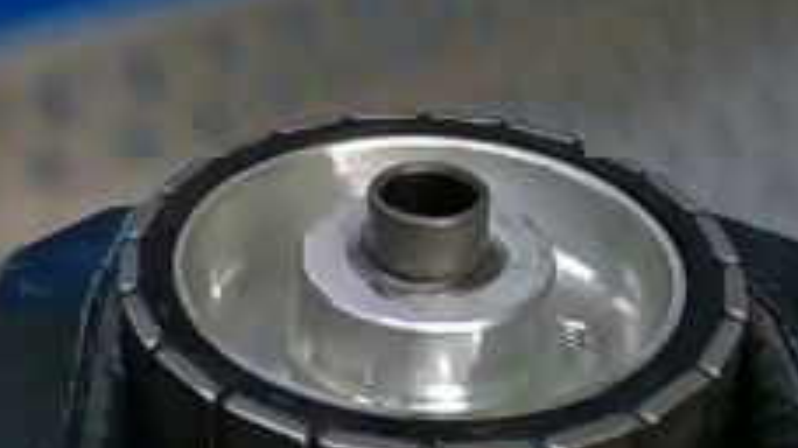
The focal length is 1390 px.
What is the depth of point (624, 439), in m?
0.07
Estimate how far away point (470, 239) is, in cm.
7.6
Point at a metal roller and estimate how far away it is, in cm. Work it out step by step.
Pixel: (432, 348)
Edge pixels: (145, 427), (708, 427)
Apparent size = 708 − 145 = 563 px
Physical size ≈ 3.0 cm
Distance = focal length × physical size / apparent size = 1390 × 3.0 / 563 = 7.4 cm
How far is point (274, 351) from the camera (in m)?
0.08
